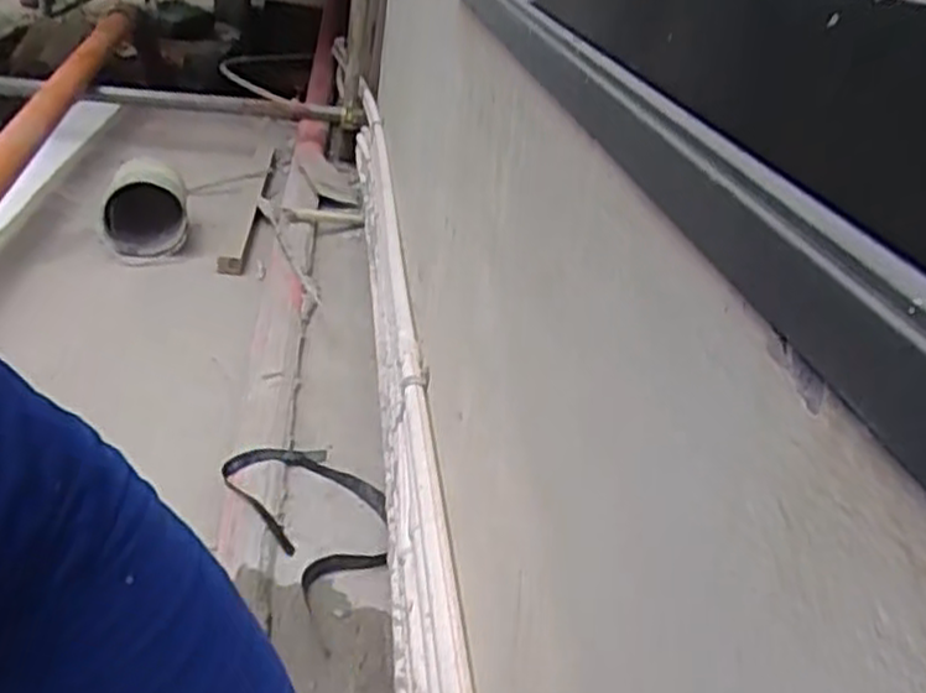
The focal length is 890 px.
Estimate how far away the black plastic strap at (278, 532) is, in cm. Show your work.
Edges: (223, 464), (386, 565)
Physical span ≈ 26.5 cm
Apparent span = √((386 − 223)² + (565 − 464)²) = 192 px
Distance = focal length × physical span ÷ apparent span = 890 × 26.5 ÷ 192 = 122.8 cm
